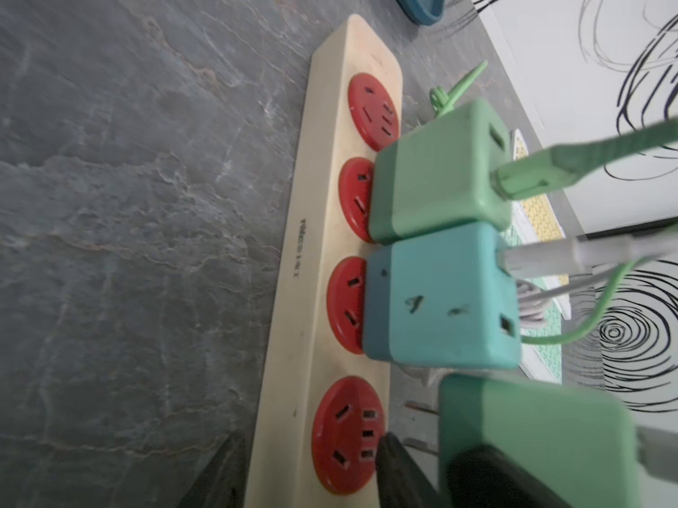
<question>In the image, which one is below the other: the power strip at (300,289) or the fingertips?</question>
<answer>the fingertips</answer>
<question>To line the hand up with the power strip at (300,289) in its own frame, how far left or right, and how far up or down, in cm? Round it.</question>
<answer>left by 1 cm, up by 3 cm</answer>
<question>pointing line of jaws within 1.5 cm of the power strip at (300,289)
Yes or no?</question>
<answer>no</answer>
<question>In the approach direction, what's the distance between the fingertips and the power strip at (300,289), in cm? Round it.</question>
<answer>~4 cm</answer>
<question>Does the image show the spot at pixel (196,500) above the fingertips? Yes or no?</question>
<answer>no</answer>
